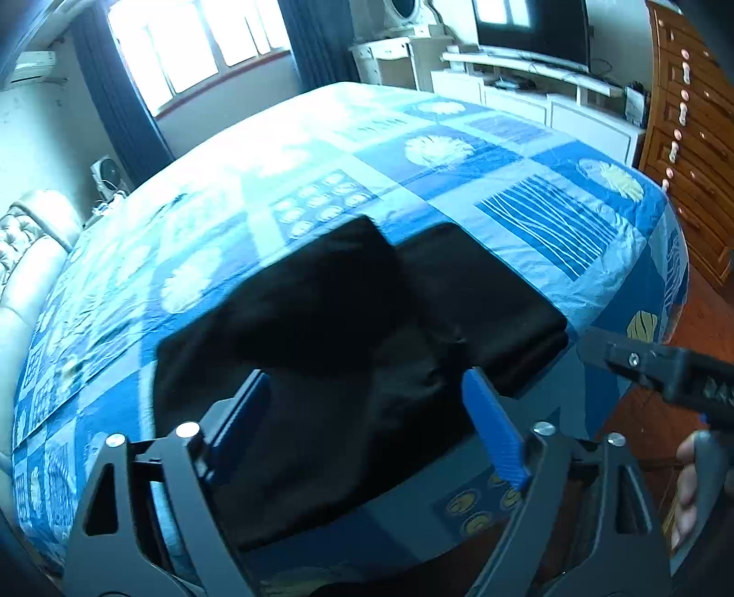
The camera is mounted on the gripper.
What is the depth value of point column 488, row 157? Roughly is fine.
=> About 405 millimeters.
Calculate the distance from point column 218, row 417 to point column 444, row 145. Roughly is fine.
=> About 530 millimeters.
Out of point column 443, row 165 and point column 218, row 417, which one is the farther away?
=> Point column 443, row 165.
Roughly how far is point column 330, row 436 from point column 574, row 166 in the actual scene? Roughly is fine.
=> About 540 millimeters.
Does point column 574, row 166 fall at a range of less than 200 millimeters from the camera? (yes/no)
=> No.
